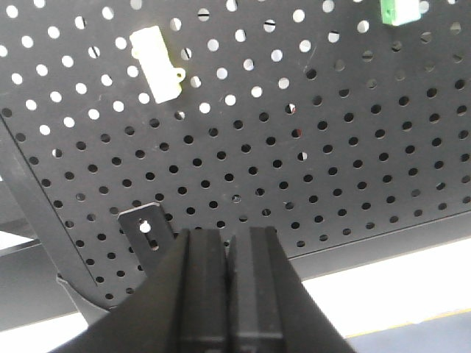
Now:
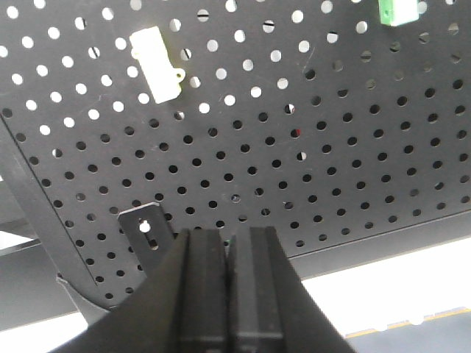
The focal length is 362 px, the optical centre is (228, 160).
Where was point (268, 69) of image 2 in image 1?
[269, 69]
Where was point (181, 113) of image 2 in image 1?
[181, 113]
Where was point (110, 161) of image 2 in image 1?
[110, 161]
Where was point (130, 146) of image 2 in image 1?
[130, 146]
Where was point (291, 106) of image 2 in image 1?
[292, 106]
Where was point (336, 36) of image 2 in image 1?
[338, 35]
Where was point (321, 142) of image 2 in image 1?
[322, 142]
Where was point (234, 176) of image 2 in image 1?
[234, 177]
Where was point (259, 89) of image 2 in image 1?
[260, 89]
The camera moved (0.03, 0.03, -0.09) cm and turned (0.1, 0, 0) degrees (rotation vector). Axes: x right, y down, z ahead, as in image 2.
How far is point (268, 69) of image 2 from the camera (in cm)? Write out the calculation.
In image 1: (269, 69)
Lens distortion: small
Corrected for the turn = (269, 69) rotated by (-0.1, 0, 0) degrees = (269, 70)
Parallax in x = 269 − 268 = 1 px, too small to triangulate
Estimated depth ≈ 20.6 cm
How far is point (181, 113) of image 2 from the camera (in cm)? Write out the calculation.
In image 1: (181, 113)
Lens distortion: small
Corrected for the turn = (181, 113) rotated by (-0.1, 0, 0) degrees = (181, 114)
Parallax in y = 114 − 113 = 1 px, too small to triangulate
Estimated depth ≈ 21.9 cm
